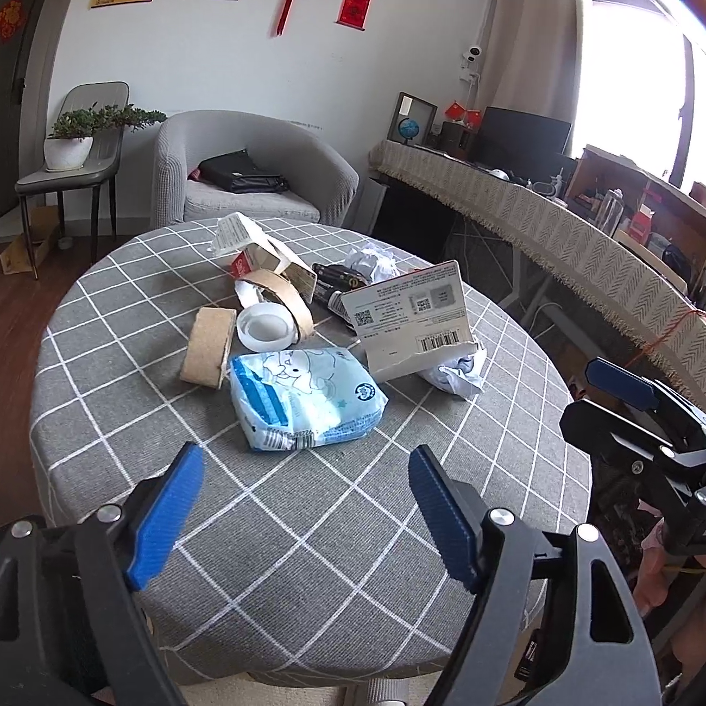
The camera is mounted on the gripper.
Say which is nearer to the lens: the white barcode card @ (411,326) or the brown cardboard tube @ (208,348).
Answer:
brown cardboard tube
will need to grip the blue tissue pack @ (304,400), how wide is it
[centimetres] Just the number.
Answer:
7.6
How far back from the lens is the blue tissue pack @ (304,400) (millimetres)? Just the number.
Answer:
165
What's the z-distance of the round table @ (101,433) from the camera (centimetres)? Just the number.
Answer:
14.0
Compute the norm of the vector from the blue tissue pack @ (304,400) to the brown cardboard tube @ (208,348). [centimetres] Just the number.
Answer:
5.5
